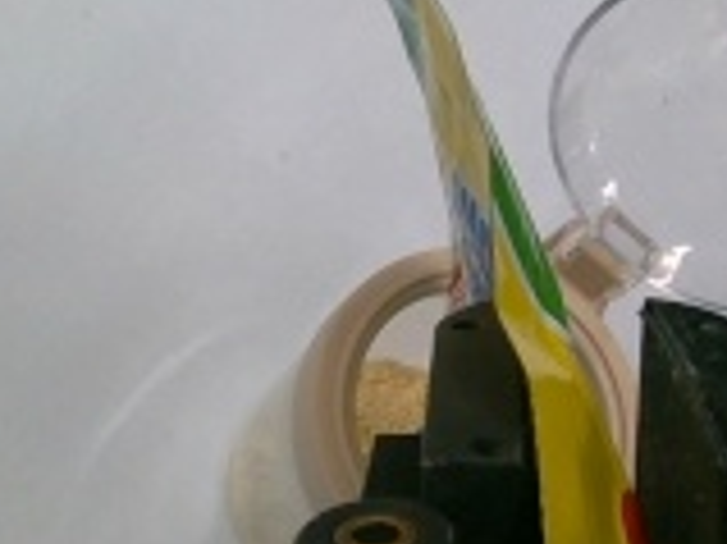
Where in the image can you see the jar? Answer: column 349, row 404
